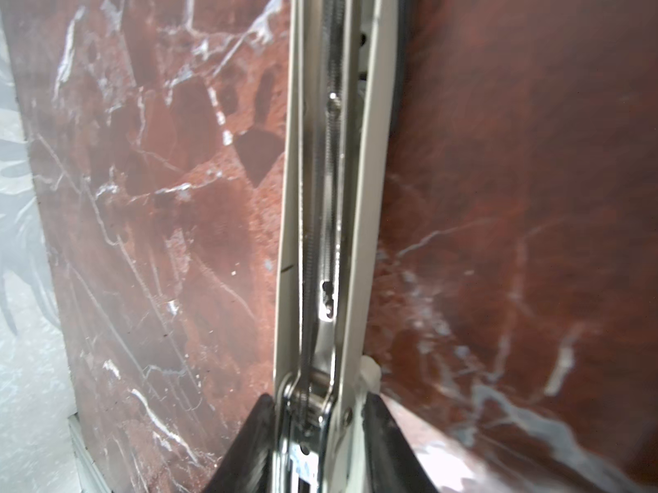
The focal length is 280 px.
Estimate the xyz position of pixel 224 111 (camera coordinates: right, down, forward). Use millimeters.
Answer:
(-49, -59, 127)

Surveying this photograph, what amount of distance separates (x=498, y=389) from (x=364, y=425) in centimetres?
4.0

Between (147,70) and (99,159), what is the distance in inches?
4.21

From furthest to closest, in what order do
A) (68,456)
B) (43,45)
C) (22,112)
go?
(68,456) → (22,112) → (43,45)

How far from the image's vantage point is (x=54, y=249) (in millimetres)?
360

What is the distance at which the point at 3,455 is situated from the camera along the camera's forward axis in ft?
1.455

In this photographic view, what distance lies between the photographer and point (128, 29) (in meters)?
0.163

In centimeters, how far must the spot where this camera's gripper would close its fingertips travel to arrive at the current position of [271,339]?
4.7

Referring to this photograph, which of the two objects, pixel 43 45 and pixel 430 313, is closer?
pixel 430 313

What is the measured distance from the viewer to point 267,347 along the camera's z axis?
136 millimetres

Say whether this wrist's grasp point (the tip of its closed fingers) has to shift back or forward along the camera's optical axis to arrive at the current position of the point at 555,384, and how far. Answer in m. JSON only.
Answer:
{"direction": "back", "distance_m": 0.020}

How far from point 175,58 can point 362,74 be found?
0.119 meters

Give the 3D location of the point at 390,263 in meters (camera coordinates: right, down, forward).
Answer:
(0.020, 0.006, 0.094)

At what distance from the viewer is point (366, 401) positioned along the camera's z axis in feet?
0.291

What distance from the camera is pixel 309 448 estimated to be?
0.090 metres

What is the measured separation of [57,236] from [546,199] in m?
0.483

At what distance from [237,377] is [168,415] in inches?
4.75

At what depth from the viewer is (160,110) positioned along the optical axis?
15.8 centimetres

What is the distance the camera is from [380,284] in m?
0.097

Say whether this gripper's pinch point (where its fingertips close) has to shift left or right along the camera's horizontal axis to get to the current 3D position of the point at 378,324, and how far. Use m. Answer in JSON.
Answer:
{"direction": "right", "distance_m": 0.023}

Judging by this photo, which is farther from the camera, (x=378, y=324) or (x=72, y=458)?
(x=72, y=458)

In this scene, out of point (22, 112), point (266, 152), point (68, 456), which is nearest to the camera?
point (266, 152)

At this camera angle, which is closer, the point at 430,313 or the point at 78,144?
the point at 430,313

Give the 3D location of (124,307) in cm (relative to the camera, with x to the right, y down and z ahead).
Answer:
(-18.6, 5.2, 24.3)

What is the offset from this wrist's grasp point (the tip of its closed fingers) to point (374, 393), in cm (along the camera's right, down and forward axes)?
(2.1, -0.3, 0.5)

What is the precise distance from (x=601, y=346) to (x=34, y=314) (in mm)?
694

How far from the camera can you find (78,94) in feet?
0.735
